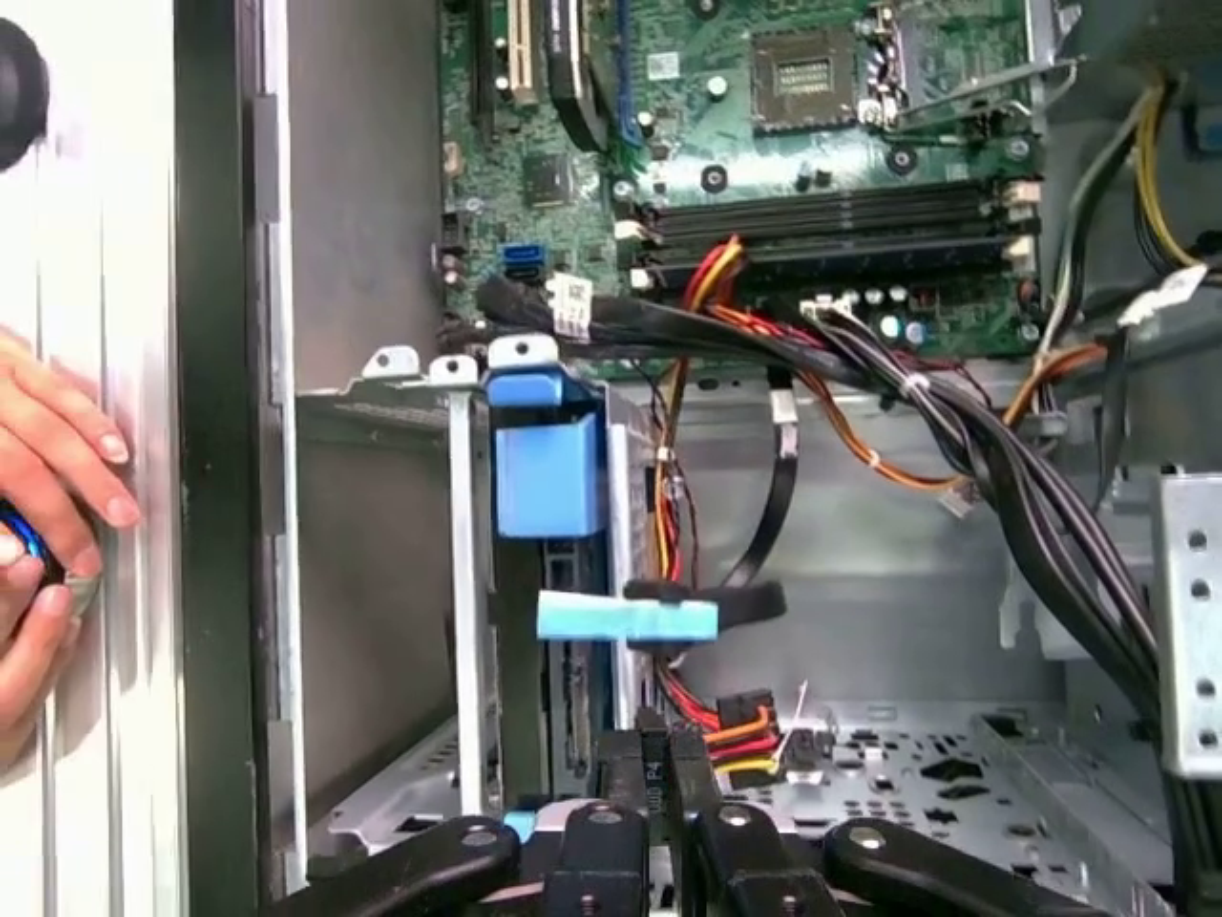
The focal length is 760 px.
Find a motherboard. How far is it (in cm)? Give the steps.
Position in the image: (625, 134)
Opposite edges: (445, 178), (1037, 178)
Size in the image = 1037 - 445 = 592 px
True size ≈ 24.1 cm
Depth = focal length · true size / size in the image = 760 · 24.1 / 592 = 30.9 cm
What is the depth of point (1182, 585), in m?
0.15
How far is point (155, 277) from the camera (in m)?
0.38
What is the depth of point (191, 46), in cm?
18.2
